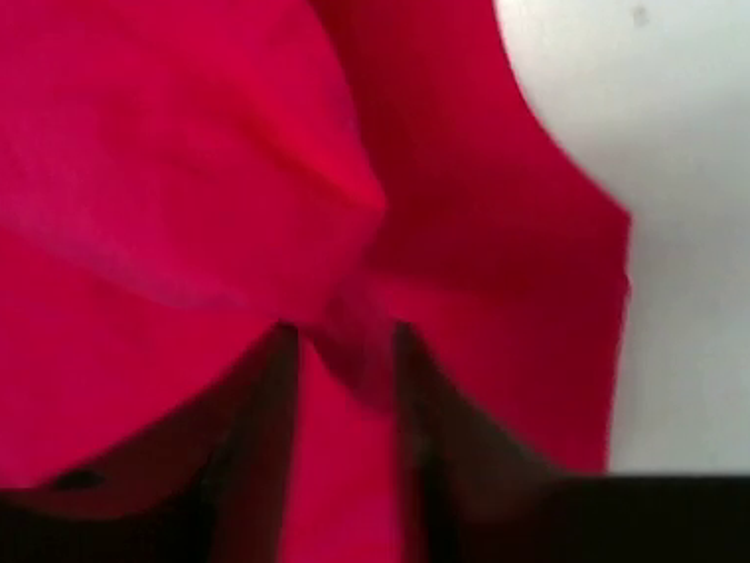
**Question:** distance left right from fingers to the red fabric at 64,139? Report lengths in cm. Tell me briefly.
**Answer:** Close to 9.6 cm to the left.

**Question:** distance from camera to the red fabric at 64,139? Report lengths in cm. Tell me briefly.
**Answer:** That's 25.0 cm.

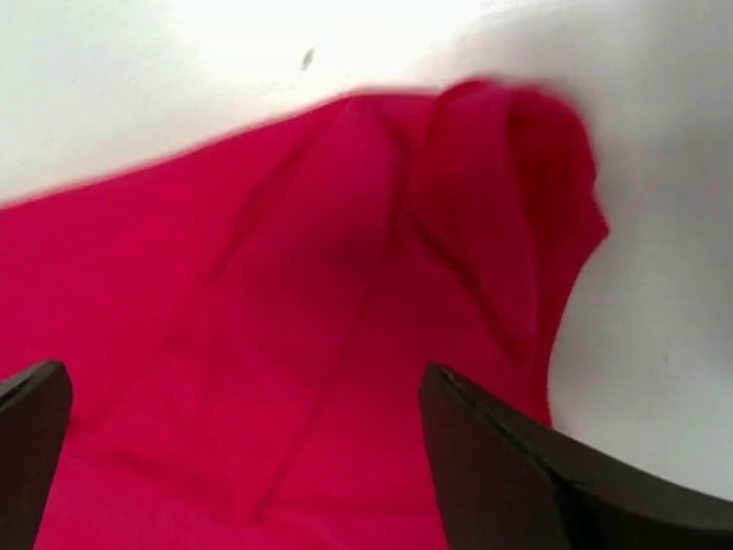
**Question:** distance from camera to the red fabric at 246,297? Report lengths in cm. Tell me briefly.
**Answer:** That's 26.9 cm.

